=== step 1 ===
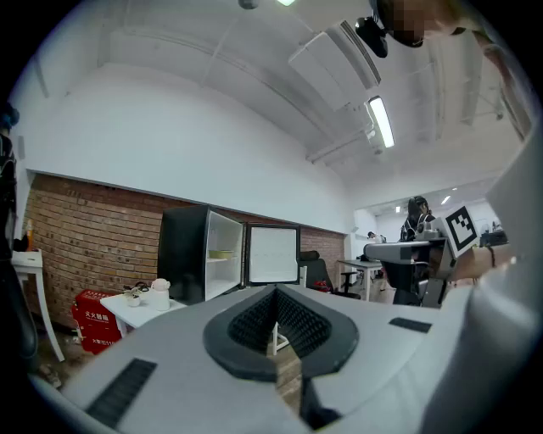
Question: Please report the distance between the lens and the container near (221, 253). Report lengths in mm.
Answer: 689 mm.

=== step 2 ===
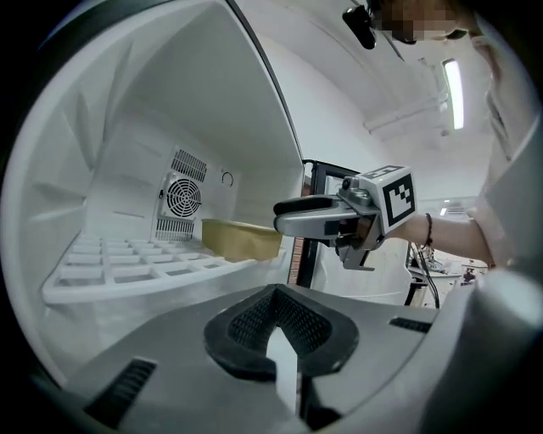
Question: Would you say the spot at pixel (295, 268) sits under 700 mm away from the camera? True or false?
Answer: True.

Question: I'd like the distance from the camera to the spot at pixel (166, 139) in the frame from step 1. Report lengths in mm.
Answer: 892 mm.

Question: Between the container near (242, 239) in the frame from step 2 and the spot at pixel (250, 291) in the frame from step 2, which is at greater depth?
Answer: The container near (242, 239) in the frame from step 2.

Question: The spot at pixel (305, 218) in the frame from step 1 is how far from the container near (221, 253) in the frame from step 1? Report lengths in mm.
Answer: 1543 mm.

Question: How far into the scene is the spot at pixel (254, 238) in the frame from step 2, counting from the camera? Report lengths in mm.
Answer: 168 mm.

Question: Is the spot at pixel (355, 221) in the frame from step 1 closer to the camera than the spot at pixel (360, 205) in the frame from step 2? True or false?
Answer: False.

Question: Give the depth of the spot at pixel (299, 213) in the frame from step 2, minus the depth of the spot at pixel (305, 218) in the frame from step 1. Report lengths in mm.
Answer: -1821 mm.

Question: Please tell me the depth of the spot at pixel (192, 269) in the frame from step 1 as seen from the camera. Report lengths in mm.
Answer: 496 mm.

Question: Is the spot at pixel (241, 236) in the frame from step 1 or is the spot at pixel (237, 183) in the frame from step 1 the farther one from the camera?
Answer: The spot at pixel (237, 183) in the frame from step 1.

